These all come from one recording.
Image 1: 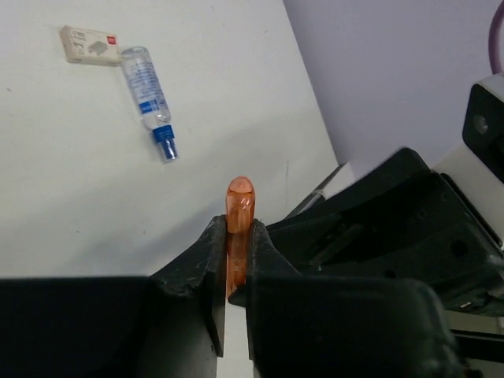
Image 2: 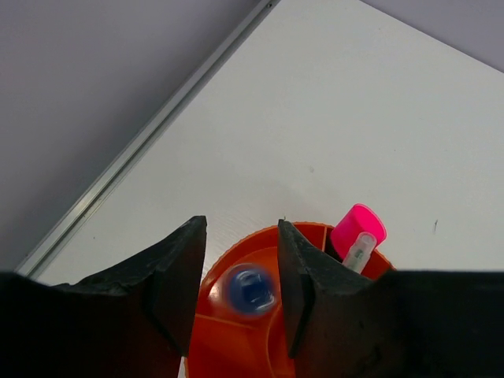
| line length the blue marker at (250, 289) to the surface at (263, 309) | 1.7 cm. |
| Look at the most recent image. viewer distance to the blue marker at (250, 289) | 21.3 cm. |
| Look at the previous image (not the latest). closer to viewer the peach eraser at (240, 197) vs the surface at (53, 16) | The peach eraser at (240, 197). |
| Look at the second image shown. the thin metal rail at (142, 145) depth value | 33.6 cm. |
